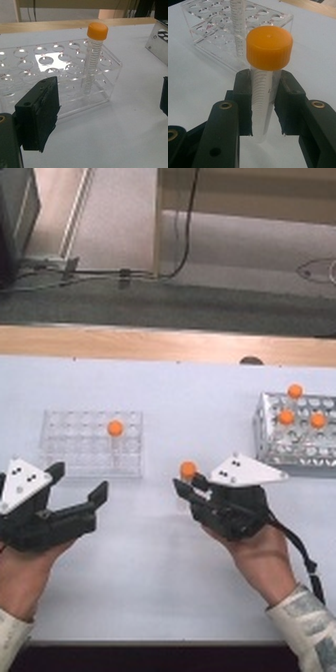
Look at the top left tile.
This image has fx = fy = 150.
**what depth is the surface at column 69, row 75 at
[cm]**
17.7 centimetres

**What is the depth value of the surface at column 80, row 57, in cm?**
20.2 centimetres

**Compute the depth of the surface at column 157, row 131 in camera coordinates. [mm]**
213 millimetres

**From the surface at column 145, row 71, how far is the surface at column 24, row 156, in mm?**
266 millimetres

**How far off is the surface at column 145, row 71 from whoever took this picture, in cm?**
31.6 centimetres

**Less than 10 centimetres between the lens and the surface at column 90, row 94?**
No

